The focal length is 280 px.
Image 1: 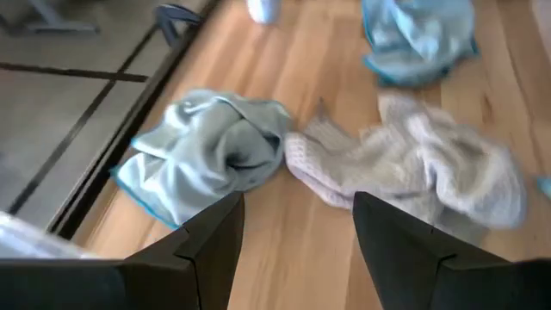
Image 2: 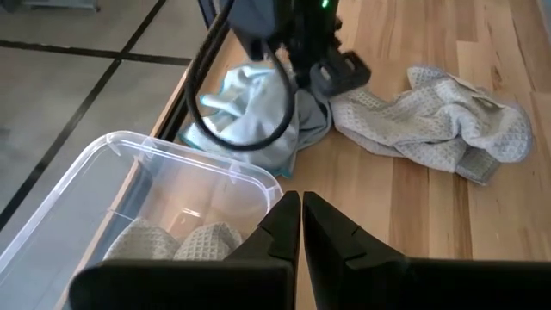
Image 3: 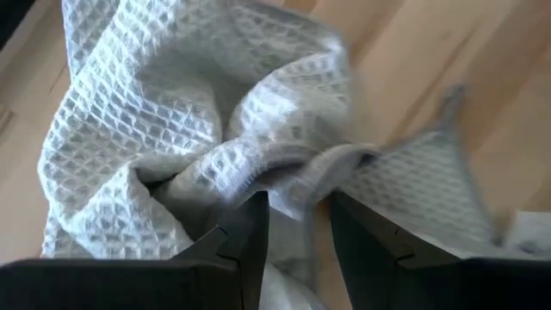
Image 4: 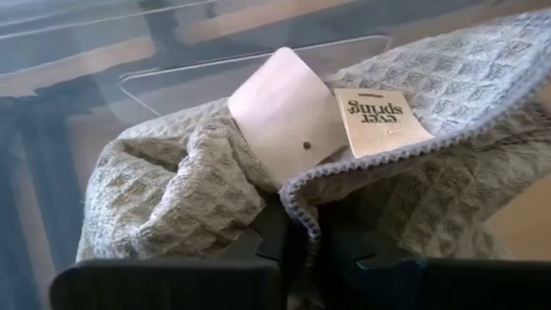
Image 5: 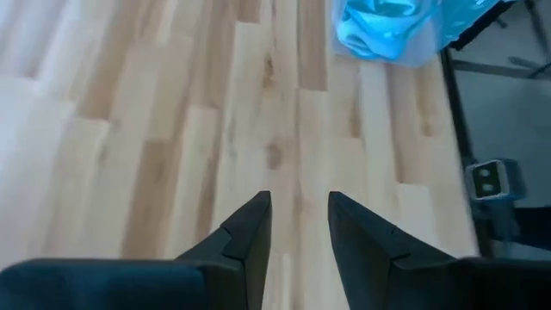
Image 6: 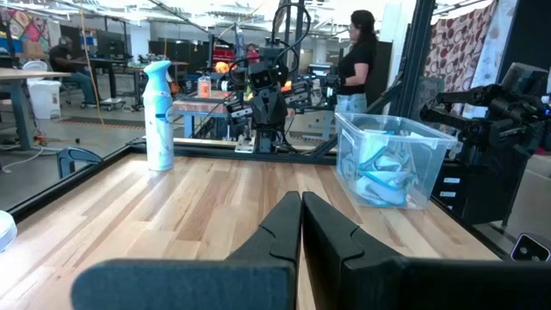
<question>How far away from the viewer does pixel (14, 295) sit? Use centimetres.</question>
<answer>about 29 centimetres</answer>
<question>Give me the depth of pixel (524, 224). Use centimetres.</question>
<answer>about 242 centimetres</answer>
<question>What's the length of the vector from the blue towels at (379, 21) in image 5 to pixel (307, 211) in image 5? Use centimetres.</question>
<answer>about 25 centimetres</answer>
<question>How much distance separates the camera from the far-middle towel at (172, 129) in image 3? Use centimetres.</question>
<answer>about 14 centimetres</answer>
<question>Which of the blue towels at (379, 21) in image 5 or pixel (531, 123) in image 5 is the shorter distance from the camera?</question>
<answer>the blue towels at (379, 21) in image 5</answer>
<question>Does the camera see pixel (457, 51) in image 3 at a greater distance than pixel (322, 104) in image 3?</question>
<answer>yes</answer>
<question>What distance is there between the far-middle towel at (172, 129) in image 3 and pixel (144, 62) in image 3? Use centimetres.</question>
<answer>about 3 centimetres</answer>
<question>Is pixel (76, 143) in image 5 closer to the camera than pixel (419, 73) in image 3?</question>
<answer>no</answer>
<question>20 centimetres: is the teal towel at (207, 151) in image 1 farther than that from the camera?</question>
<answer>yes</answer>
